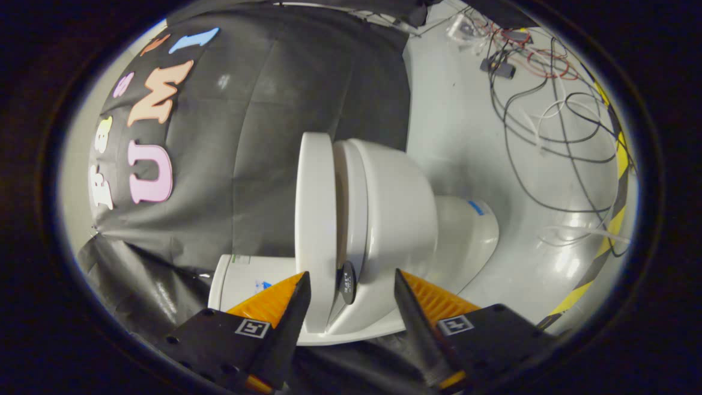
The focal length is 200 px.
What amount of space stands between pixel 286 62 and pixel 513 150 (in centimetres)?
80.0

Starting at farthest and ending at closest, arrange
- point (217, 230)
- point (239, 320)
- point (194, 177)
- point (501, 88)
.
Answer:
1. point (217, 230)
2. point (194, 177)
3. point (501, 88)
4. point (239, 320)

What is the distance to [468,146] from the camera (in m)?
0.49

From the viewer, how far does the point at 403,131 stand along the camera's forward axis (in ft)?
2.52

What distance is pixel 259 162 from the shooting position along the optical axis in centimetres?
64.8

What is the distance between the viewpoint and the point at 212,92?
491 millimetres

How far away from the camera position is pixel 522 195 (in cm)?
31.9

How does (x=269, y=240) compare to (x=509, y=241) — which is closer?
(x=509, y=241)

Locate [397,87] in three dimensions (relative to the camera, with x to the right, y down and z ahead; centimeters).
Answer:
(19.6, -53.9, 70.0)

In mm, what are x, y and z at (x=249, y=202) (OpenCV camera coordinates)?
(-389, 20, 684)

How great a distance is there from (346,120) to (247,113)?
0.37m

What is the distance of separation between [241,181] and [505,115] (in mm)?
873

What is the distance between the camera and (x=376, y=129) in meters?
0.73

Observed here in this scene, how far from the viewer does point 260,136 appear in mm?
618

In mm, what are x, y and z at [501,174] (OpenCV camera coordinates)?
(371, -66, 381)

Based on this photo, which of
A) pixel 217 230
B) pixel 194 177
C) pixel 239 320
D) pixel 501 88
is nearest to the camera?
pixel 239 320

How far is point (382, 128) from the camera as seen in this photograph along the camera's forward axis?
2.424ft

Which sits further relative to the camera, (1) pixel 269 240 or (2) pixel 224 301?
(1) pixel 269 240

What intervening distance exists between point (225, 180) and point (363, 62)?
76.0 cm

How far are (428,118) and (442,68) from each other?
0.26 metres

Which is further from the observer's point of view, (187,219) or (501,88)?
(187,219)

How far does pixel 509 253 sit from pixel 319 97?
0.81 m

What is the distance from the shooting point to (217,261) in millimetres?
707
